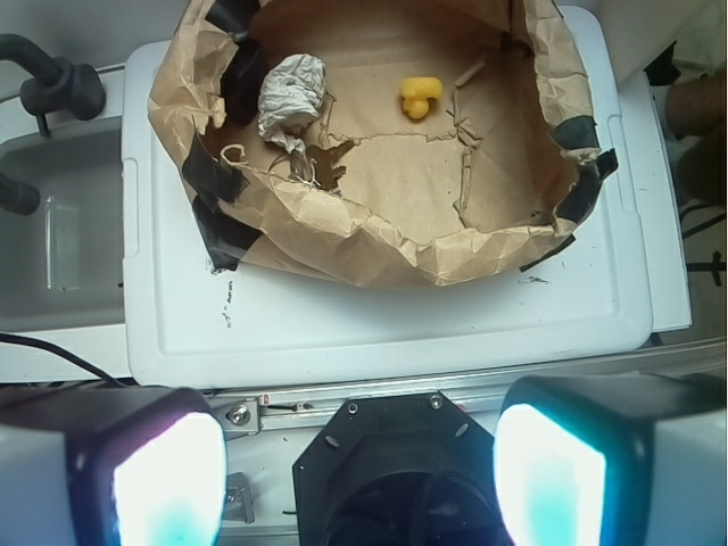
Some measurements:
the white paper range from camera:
253 millimetres
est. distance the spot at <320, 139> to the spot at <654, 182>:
277 millimetres
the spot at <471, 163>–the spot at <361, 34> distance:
136 millimetres
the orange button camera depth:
not in the image
